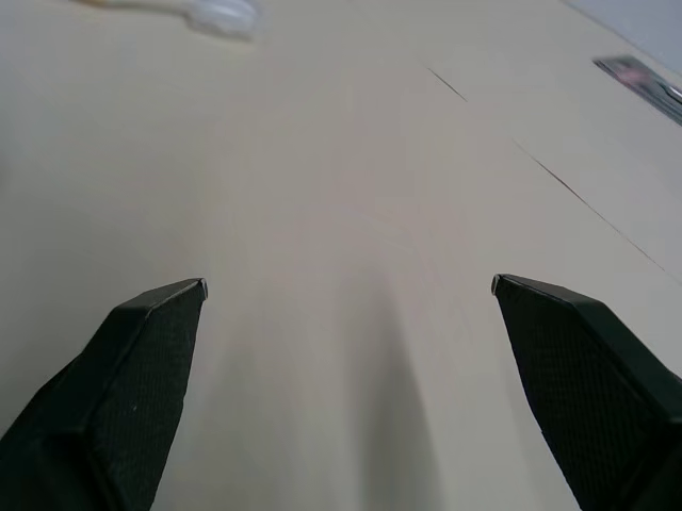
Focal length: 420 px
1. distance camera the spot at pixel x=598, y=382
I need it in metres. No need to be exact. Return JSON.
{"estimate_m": 0.07}
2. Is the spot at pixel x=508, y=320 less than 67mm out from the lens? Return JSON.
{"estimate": false}
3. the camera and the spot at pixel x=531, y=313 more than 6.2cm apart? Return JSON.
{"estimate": true}
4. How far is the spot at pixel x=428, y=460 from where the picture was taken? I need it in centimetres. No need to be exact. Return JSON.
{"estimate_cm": 12}
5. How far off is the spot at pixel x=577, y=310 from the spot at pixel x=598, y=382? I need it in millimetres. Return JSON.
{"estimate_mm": 12}
